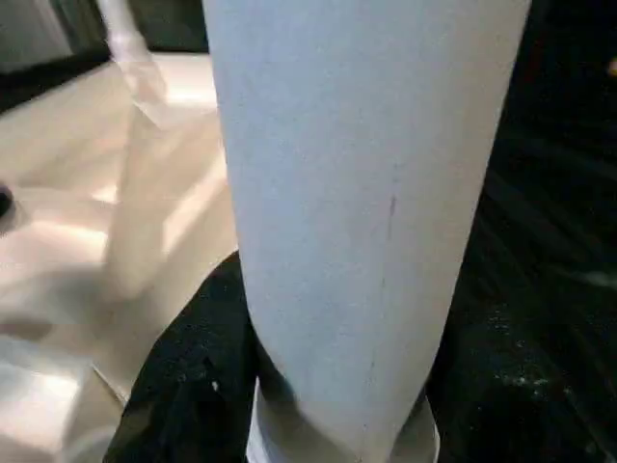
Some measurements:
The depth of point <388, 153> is 0.047 m.
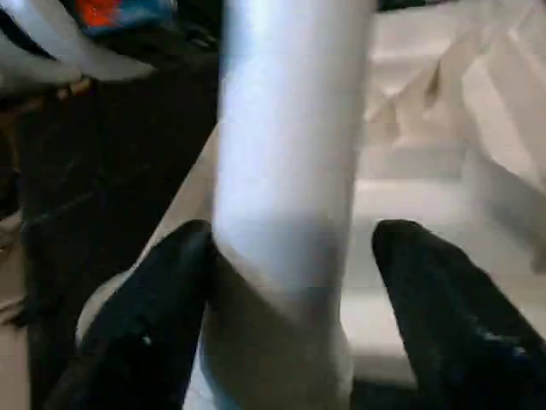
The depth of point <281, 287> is 0.082 m.
